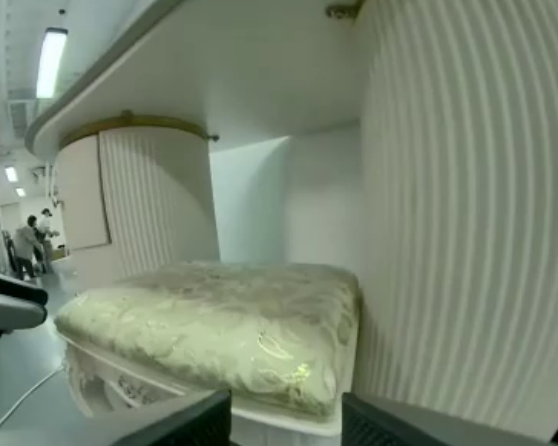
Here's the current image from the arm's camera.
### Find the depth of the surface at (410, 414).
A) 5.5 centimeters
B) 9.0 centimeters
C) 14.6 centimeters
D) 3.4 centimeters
A

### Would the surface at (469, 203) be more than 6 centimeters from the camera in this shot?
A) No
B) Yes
B

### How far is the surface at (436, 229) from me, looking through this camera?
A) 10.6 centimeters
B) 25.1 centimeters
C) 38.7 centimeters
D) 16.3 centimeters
D

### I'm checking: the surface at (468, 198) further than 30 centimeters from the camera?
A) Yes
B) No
B

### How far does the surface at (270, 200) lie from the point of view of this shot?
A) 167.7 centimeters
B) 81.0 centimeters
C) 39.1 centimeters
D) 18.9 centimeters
B

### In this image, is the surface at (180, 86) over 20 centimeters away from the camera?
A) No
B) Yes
B

